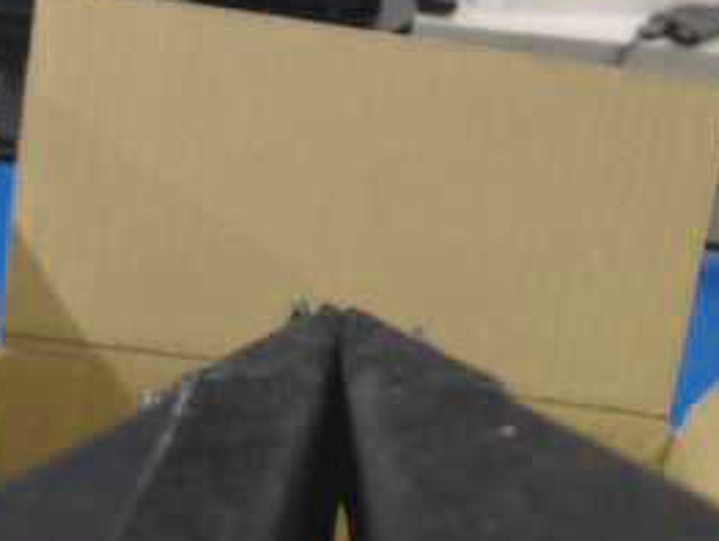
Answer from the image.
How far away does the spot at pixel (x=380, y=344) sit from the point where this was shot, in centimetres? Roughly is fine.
Roughly 15 centimetres.
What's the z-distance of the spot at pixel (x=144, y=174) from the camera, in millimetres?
The spot at pixel (x=144, y=174) sits about 461 millimetres away.
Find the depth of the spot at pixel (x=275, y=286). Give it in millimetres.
The camera is 475 millimetres from the spot at pixel (x=275, y=286).
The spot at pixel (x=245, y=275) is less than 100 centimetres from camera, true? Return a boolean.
True
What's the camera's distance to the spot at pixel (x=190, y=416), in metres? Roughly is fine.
I'd say 0.13 metres.
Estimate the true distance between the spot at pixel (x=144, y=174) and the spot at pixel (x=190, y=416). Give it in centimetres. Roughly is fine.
Somewhere around 34 centimetres.
